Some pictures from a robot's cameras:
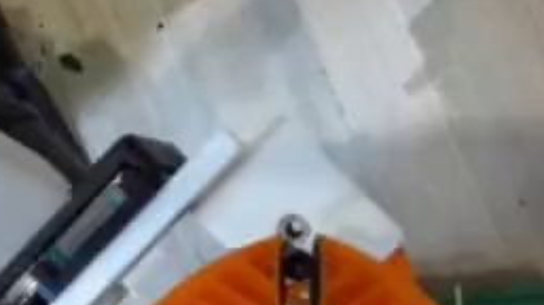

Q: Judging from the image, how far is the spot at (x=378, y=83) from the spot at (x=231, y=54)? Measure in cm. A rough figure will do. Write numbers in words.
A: Eight centimetres
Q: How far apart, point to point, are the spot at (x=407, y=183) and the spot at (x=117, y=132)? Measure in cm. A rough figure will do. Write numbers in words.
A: Sixteen centimetres
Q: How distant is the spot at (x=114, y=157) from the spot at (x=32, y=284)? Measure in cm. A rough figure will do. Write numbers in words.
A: Five centimetres
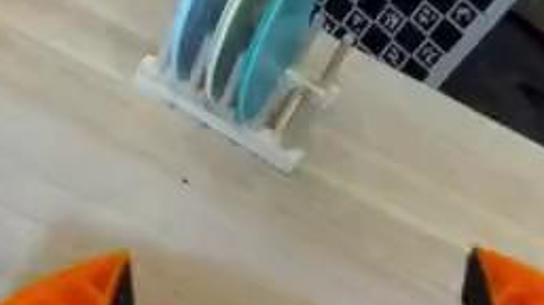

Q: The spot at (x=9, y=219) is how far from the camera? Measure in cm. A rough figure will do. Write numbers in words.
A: Forty-seven centimetres
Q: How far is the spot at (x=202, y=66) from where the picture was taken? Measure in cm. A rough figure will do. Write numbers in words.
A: Fifty-three centimetres
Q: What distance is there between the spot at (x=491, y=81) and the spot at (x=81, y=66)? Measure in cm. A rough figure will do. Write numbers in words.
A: One hundred seventy-six centimetres
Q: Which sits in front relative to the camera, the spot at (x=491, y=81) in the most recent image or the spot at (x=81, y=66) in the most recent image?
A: The spot at (x=81, y=66) in the most recent image
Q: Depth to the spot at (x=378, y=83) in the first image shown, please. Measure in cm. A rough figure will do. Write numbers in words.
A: Forty centimetres
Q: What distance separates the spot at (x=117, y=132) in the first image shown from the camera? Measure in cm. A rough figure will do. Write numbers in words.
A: Forty-three centimetres
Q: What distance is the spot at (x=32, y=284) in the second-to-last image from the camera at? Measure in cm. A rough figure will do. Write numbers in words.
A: Twenty-three centimetres
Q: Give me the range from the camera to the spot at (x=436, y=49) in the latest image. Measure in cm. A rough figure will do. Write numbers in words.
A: One hundred sixty-four centimetres
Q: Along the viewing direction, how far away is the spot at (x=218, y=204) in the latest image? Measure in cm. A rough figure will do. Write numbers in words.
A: Fifty-two centimetres
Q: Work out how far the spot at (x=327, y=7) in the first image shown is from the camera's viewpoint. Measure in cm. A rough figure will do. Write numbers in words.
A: Forty-one centimetres
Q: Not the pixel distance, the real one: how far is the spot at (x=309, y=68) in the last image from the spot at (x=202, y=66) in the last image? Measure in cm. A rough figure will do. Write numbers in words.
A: Eleven centimetres
